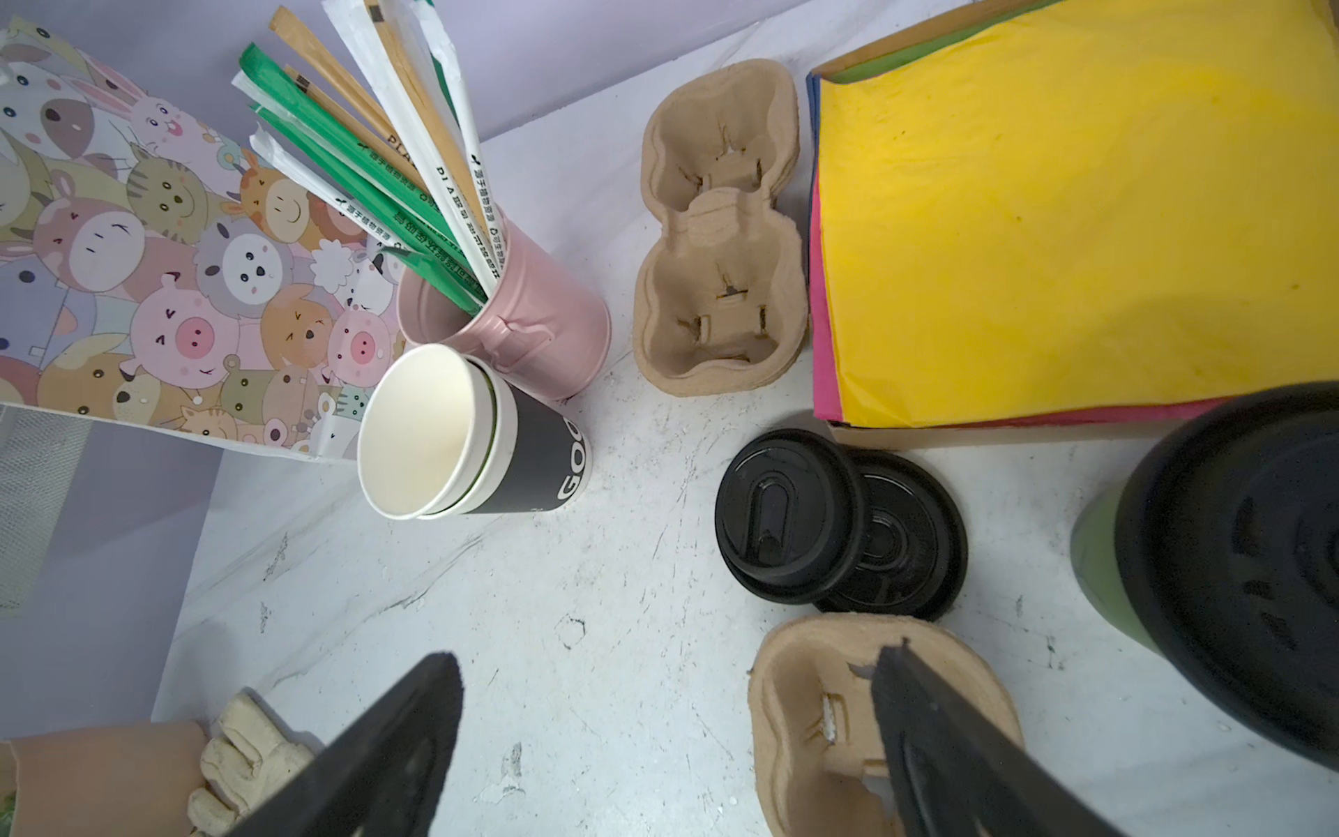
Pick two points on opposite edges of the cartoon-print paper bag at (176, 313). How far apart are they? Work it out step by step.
True size ≈ 20.0 cm
Edges: (154, 427), (213, 130)
Size in the image = √((213 - 154)² + (427 - 130)²) = 303 px
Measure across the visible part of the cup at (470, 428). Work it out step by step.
True size ≈ 7.9 cm
Edges: (466, 356), (476, 512)
Size in the image = √((476 - 466)² + (512 - 356)²) = 156 px
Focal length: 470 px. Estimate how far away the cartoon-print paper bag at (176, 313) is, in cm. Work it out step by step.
Distance from the camera = focal length · true size / size in the image = 470 · 20.0 / 303 = 31.0 cm
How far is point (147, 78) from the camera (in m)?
0.50
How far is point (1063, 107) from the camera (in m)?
0.22
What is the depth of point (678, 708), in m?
0.28
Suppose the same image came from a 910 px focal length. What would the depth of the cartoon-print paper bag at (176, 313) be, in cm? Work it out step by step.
Distance from the camera = focal length · true size / size in the image = 910 · 20.0 / 303 = 60.1 cm
